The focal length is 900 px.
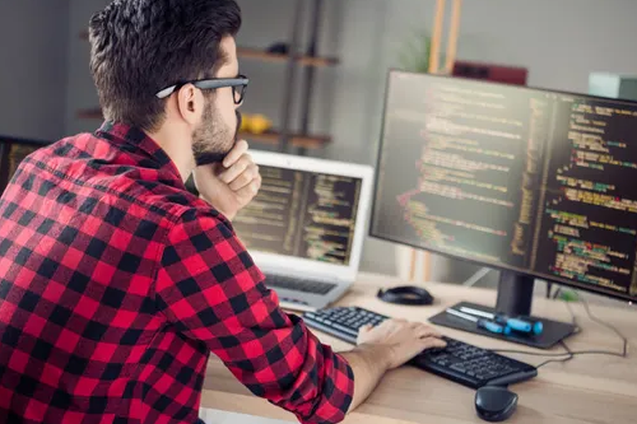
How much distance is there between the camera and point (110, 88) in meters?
1.30

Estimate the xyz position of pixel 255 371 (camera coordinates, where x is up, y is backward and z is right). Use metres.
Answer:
(-0.21, -1.20, -0.08)

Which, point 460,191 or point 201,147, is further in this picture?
point 460,191

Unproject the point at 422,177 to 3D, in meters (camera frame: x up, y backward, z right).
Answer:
(0.07, -1.89, 0.22)

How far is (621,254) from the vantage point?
5.44ft

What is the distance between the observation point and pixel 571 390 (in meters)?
1.52

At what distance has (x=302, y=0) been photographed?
4569 mm

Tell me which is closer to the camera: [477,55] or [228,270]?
[228,270]

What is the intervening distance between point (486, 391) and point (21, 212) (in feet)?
2.45

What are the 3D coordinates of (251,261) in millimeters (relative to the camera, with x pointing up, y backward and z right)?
(-66, -1191, -88)

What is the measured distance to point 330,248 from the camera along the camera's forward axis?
2005 millimetres

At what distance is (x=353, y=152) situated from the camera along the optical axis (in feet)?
16.4

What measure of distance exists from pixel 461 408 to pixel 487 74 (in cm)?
232

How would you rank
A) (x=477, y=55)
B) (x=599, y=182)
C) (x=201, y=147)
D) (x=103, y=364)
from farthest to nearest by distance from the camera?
(x=477, y=55) > (x=599, y=182) > (x=201, y=147) > (x=103, y=364)

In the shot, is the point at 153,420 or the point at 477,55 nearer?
the point at 153,420

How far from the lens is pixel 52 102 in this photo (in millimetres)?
5111

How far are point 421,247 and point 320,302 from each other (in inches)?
10.0

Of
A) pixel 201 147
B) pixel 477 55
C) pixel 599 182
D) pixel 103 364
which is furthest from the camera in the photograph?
pixel 477 55

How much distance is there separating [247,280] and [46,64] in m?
4.16

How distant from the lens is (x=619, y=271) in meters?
1.66

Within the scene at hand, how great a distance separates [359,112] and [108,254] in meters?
3.89

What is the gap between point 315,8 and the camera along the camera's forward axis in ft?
15.7

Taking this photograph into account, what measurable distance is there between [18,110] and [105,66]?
374 cm
